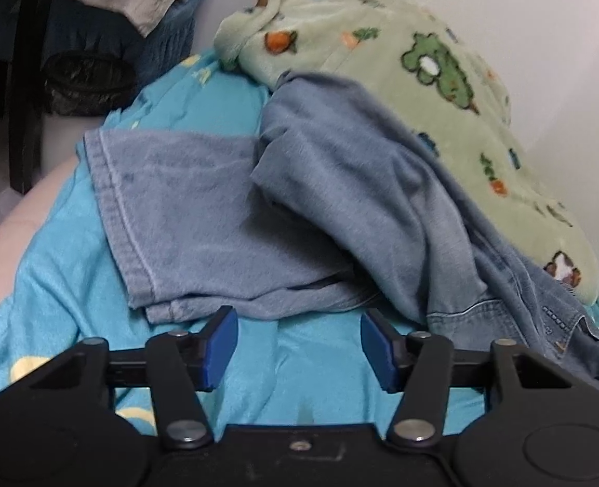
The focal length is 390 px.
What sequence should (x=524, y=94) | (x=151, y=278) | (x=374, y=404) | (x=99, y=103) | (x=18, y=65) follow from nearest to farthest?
(x=151, y=278), (x=374, y=404), (x=18, y=65), (x=99, y=103), (x=524, y=94)

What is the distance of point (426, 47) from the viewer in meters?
0.642

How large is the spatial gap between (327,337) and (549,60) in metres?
1.267

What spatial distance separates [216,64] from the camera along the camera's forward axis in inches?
23.02

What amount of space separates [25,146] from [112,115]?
0.409 m

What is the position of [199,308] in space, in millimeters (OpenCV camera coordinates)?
(-63, 41, 238)

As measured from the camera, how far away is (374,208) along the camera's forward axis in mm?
290

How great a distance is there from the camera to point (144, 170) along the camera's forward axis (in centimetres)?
31.3

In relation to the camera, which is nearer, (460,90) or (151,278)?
(151,278)

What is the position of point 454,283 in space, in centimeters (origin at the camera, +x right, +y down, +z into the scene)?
(13.0, 3.5, 30.8)

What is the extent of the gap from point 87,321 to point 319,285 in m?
0.180

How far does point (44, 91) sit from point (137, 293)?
638 millimetres

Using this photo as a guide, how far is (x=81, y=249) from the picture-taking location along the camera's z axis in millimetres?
237

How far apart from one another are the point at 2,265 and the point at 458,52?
33.22 inches

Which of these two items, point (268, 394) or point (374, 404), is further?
point (374, 404)

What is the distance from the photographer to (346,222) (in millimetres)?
279

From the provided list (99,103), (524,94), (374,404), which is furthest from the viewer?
(524,94)

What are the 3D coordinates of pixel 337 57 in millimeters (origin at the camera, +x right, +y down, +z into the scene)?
(62, -305, 583)

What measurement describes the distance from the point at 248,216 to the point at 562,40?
50.17 inches

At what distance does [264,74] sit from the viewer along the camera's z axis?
1.878ft

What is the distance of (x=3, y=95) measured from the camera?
0.766 meters

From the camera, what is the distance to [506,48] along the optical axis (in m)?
0.994
